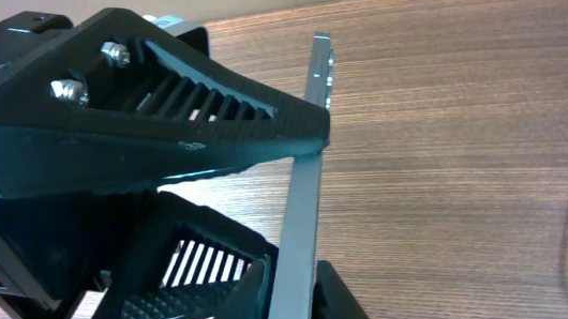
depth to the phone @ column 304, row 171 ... 3.6 inches
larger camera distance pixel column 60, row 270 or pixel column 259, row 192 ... Pixel column 259, row 192
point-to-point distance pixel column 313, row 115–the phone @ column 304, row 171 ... 0.6 inches
